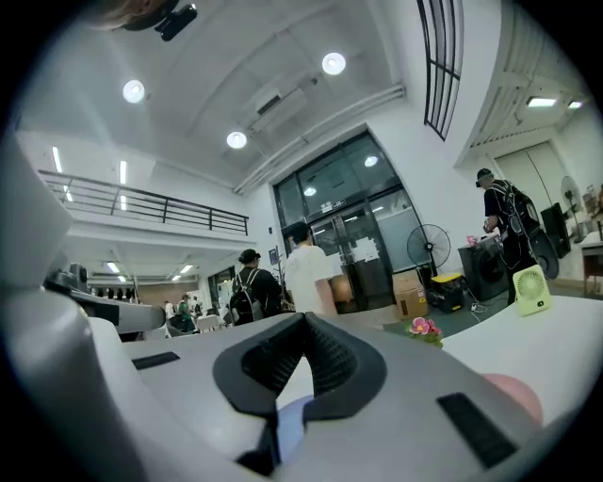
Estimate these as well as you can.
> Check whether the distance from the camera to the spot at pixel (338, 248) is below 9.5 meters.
Yes
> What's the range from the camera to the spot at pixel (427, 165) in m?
About 2.52 meters
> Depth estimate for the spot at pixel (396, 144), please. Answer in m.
About 2.90 meters
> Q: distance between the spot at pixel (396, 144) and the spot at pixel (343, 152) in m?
About 1.62 meters
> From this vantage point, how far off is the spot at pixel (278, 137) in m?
About 4.40 meters
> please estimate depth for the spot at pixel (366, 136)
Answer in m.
About 3.64 meters
